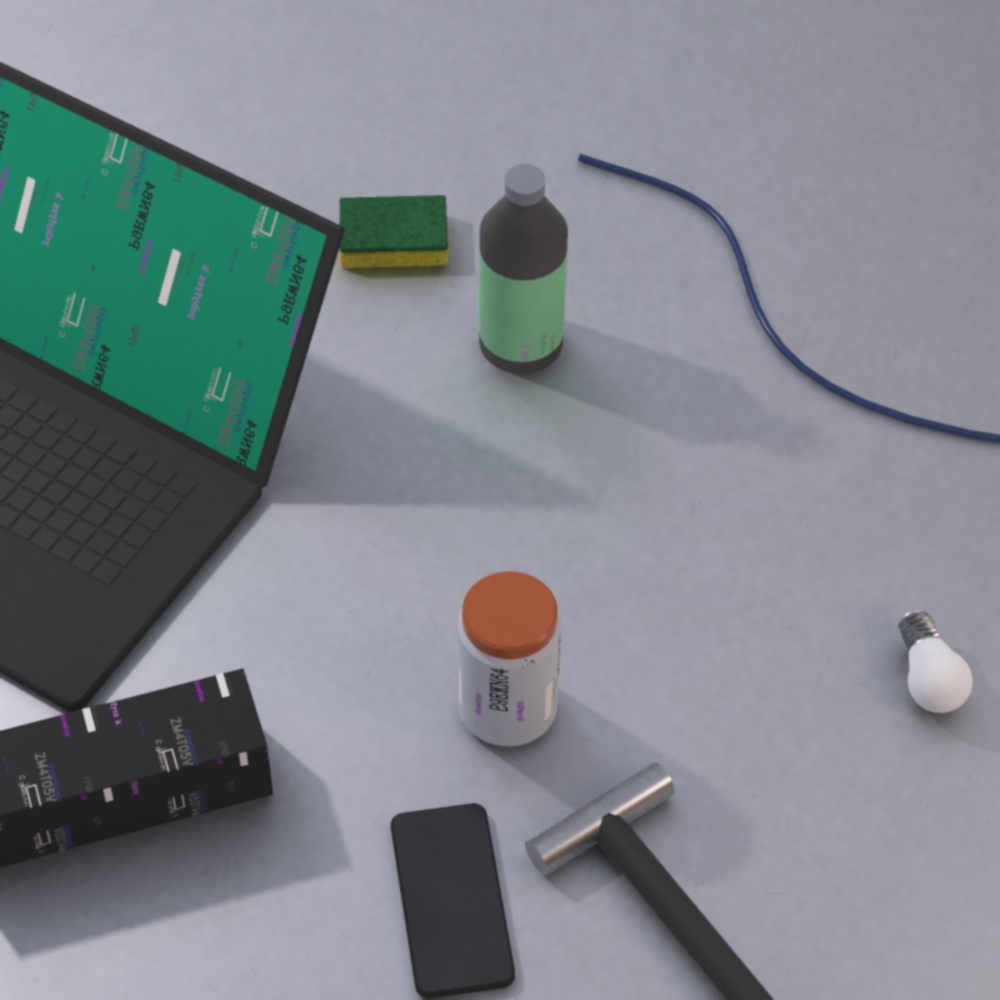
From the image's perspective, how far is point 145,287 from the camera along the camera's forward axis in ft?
6.623

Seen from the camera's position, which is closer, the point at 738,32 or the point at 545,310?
the point at 545,310

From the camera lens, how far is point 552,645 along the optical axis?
1818mm

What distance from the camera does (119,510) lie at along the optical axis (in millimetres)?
2002

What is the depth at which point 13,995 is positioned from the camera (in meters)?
1.782

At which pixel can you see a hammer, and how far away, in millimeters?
(646, 873), 1812 millimeters

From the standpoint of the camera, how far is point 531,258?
1992 mm

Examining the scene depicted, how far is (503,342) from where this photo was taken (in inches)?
81.62

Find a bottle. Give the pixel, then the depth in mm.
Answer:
(522, 276), 2005 mm

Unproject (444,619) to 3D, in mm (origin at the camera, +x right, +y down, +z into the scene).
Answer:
(-41, 88, 1962)

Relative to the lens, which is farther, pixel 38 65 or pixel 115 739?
pixel 38 65

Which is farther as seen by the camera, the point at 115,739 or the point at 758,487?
the point at 758,487

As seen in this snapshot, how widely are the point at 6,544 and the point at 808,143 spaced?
760 mm

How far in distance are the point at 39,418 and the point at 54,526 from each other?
0.343 ft

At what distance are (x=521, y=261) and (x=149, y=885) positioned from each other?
53.8cm

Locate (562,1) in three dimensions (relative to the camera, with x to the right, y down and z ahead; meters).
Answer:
(0.055, -0.440, 2.348)

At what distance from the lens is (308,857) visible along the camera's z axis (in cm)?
184.5

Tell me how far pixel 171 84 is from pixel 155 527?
47.7 cm

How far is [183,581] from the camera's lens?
1968 mm
